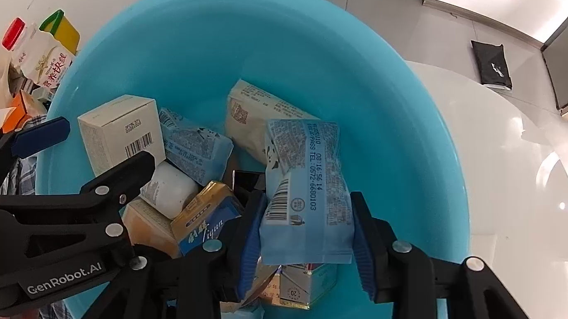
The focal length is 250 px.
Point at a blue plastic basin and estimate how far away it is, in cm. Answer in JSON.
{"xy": [181, 46], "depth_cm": 15.2}
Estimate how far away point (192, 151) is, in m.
0.18
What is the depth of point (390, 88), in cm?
10.4
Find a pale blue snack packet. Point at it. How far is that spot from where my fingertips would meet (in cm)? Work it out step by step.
Where the fingertips would meet: at (305, 203), depth ≈ 12.9 cm
Pale blue snack packet: at (308, 218), depth ≈ 9.8 cm
Forward = object depth - fingertip depth = 9.8 - 12.9 = -3.1 cm
Right of the fingertips ≈ 0.1 cm
Down from the fingertips ≈ -0.2 cm
Straight-line distance = √(forward² + right² + down²) = √((-3.1)² + 0.1² + (-0.2)²) = 3.1 cm
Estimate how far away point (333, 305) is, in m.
0.16
